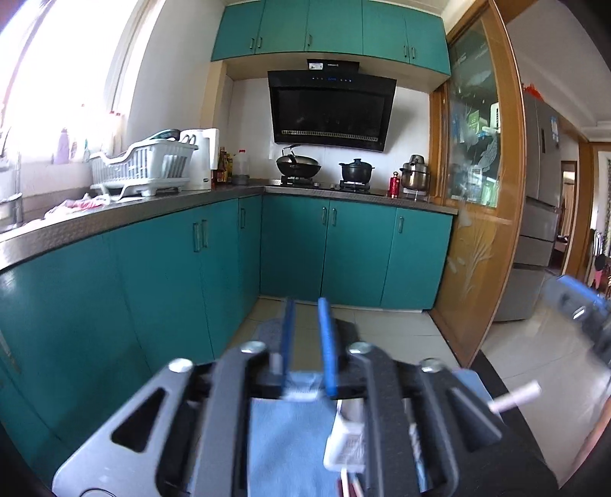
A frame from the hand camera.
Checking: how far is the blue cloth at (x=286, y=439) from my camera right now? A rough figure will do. 10 inches
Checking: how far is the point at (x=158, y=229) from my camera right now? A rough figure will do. 21 inches
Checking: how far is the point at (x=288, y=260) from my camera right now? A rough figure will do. 59 inches
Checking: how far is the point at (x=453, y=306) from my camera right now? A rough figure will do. 48 inches
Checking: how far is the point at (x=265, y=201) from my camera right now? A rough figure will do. 56 inches
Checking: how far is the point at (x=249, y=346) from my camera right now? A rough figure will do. 3 inches
